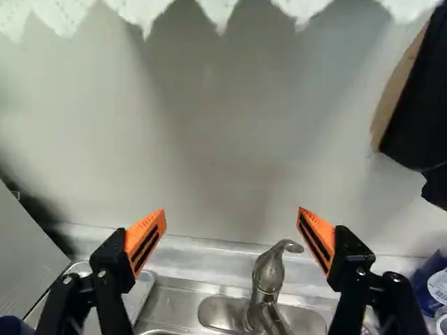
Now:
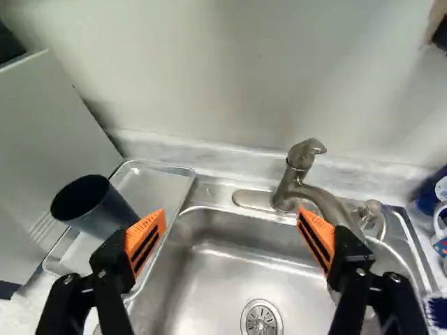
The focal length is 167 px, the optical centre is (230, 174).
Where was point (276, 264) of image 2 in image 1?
out of view
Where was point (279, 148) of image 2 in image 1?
[247, 242]
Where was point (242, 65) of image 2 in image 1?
[195, 172]
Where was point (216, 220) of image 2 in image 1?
out of view
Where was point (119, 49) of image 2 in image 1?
[68, 156]
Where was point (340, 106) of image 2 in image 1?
[303, 205]
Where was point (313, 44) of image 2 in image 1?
[262, 156]
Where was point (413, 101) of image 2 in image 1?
[376, 199]
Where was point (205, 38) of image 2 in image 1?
[155, 150]
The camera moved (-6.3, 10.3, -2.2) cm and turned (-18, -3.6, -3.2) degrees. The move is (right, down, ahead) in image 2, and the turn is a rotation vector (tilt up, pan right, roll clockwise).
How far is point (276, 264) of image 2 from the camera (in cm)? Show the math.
In image 1: out of view, so can't triangulate
Depth by eye ~ 52.6 cm
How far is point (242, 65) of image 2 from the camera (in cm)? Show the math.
In image 1: (195, 172)
Lens distortion: small
With the camera's turn undone = (195, 172) rotated by (18, 3.6, 3.2) degrees = (206, 116)
Parallax in y = 116 - 65 = 51 px
Pixels from centre = 116 - 174 = -58 px
Depth = (focal length * move down - pixels from centre * move ahead) / parallax = (167 * 10.3 - (-58) * (-2.2)) / 51 = (1720.1 - 127.6) / 51 = 1592.5 / 51 = 31.2 cm
